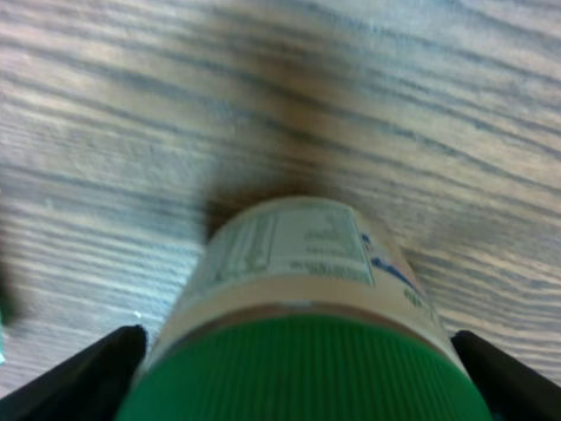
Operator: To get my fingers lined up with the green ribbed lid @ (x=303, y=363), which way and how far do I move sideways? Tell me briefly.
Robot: Approximately 0.1 cm to the right.
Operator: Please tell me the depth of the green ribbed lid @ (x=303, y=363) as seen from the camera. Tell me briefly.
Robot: About 5.2 cm.
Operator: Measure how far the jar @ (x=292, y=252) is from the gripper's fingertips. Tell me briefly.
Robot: My estimate: 3.2 cm.
